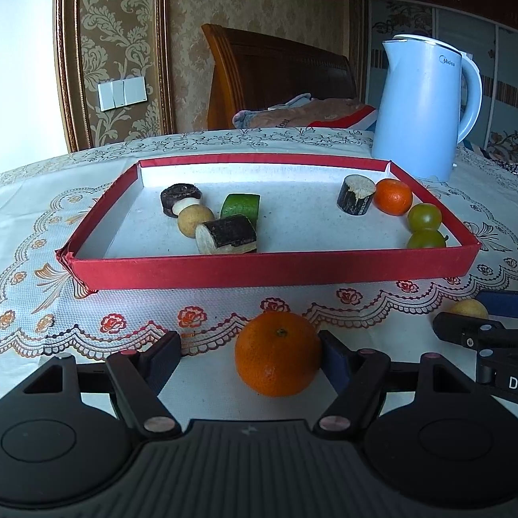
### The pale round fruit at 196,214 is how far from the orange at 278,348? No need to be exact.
6in.

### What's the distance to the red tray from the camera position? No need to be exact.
8in.

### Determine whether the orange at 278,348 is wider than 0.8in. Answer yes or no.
Yes.

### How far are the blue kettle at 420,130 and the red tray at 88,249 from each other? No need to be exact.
18in.

